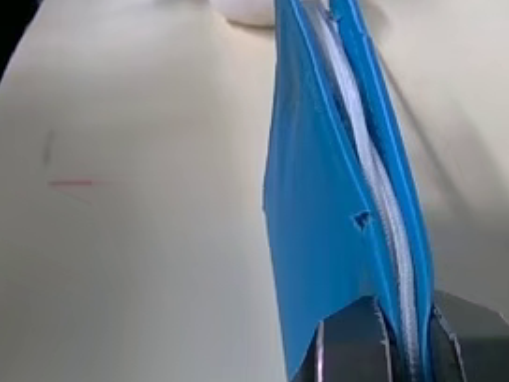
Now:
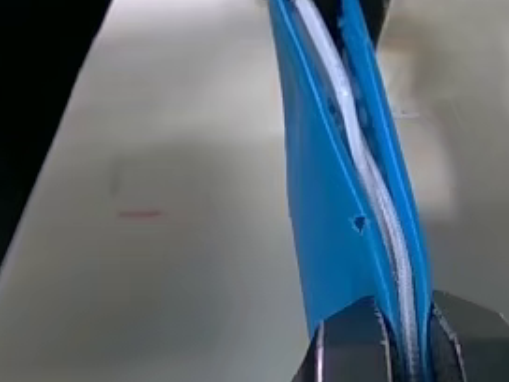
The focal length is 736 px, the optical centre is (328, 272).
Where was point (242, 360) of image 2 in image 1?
[174, 312]
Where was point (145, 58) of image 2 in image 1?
[77, 46]
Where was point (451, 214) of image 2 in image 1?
hidden
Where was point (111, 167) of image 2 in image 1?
[41, 142]
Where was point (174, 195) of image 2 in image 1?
[107, 167]
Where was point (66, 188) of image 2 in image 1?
out of view
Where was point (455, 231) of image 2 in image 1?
hidden
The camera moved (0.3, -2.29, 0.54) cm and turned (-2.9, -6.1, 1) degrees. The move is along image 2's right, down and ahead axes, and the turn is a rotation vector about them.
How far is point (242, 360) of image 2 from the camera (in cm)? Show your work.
In image 1: (174, 312)
Lens distortion: small
Without the rotation = (174, 312) rotated by (2.9, 6.1, -1) degrees = (255, 276)
Disparity in y = 276 - 360 = -84 px
Pixels from centre = 276 - 272 = 4 px
Depth = (focal length * move down - pixels from centre * move ahead) / disparity = (736 * (-2.29) - 4 * 0.54) / (-84) = (-1685.44 - 2.16) / (-84) = -1687.6 / (-84) = 20.1 cm
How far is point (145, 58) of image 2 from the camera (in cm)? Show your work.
In image 1: (77, 46)
Lens distortion: small
Without the rotation = (77, 46) rotated by (2.9, 6.1, -1) degrees = (154, 16)
Disparity in y = 16 - 58 = -42 px
Pixels from centre = 16 - 272 = -256 px
Depth = (focal length * move down - pixels from centre * move ahead) / disparity = (736 * (-2.29) - (-256) * 0.54) / (-42) = (-1685.44 - (-138.24)) / (-42) = -1547.2 / (-42) = 36.8 cm
